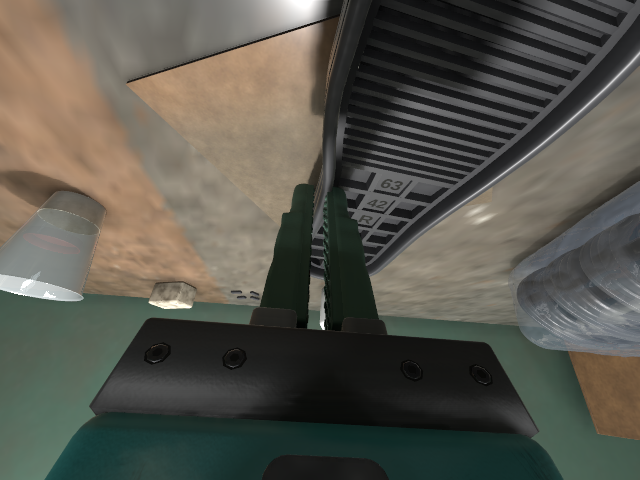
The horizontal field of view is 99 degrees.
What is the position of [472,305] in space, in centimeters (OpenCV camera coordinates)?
(31.3, 13.4, 56.2)

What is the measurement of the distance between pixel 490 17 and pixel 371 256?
0.182 metres

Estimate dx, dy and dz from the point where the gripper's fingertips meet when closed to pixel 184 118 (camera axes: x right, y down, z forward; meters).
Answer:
(-0.097, -0.062, 0.031)

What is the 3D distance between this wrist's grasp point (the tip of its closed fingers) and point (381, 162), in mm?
42

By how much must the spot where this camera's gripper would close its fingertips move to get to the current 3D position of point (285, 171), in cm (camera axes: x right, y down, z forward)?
(-3.0, -3.5, 7.4)

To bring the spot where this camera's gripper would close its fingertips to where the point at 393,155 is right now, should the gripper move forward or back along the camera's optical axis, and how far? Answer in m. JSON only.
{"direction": "back", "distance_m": 0.024}

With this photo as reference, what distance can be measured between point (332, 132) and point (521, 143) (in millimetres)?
90

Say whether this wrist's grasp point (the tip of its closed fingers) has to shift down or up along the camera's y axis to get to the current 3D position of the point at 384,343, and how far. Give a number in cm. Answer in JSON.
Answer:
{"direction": "down", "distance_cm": 4.9}

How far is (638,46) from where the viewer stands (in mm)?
88

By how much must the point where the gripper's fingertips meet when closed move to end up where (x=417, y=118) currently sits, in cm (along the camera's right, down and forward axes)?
(4.4, -2.9, -4.3)

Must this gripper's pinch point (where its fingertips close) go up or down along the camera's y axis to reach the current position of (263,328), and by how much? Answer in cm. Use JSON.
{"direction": "down", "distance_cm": 4.6}

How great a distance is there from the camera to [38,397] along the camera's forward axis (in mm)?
575

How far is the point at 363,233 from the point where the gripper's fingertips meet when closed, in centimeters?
6.4

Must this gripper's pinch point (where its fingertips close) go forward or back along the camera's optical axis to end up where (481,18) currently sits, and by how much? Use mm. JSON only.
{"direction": "back", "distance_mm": 74}

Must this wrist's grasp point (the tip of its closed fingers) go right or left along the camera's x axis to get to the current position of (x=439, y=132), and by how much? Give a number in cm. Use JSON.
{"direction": "right", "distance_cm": 5.7}

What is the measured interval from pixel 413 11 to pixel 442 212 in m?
0.109

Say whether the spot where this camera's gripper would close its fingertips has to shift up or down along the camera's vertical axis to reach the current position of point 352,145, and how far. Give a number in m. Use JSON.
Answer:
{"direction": "up", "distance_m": 0.022}

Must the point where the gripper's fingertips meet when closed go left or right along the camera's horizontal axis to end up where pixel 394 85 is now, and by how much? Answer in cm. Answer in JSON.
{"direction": "right", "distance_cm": 3.1}

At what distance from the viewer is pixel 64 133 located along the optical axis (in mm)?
221

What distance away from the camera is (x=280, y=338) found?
61 mm
